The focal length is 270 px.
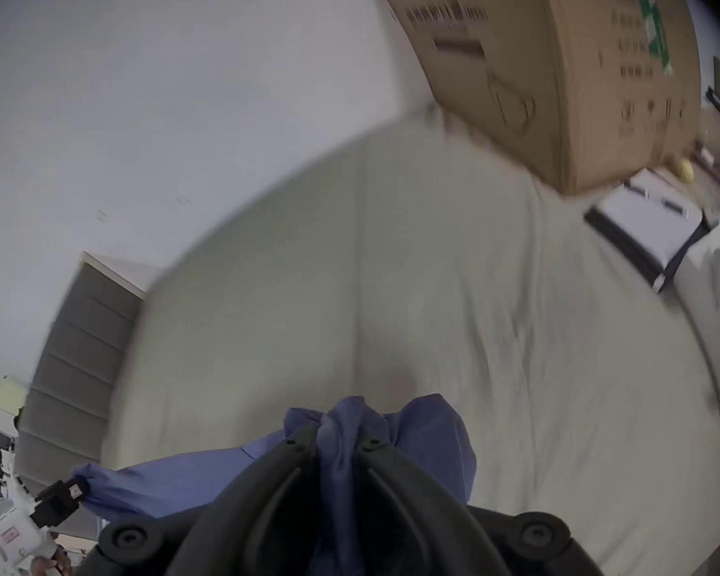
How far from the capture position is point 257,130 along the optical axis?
730 millimetres

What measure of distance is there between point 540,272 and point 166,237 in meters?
1.20

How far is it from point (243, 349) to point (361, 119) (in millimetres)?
759

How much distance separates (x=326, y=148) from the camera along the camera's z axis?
0.83 m

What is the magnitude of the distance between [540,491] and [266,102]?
1.01 metres

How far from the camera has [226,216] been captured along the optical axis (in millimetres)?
923

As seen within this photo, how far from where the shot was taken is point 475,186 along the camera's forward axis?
17.99 inches

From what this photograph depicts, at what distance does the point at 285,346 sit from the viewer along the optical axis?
1.446ft

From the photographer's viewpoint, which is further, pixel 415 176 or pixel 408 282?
pixel 415 176

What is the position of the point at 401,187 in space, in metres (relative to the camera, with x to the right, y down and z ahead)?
(0.089, -0.210, 0.543)

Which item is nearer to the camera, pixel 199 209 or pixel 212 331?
pixel 212 331

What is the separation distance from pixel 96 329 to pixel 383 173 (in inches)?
47.81

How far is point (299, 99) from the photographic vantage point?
688 mm

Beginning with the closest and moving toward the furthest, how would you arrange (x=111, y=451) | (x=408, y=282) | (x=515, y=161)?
1. (x=408, y=282)
2. (x=515, y=161)
3. (x=111, y=451)

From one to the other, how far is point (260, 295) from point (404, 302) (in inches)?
12.64

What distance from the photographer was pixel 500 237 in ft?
1.24

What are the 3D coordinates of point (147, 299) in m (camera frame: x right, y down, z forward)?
(-0.967, 0.030, 0.991)

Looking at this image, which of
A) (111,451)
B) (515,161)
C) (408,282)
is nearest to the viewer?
(408,282)

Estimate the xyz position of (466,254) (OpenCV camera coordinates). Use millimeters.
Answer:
(159, -51, 387)

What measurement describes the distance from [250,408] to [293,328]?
0.16 metres

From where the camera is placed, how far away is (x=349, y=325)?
1.341 feet

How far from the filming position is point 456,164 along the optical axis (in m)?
0.52

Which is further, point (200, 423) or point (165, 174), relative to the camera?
point (165, 174)
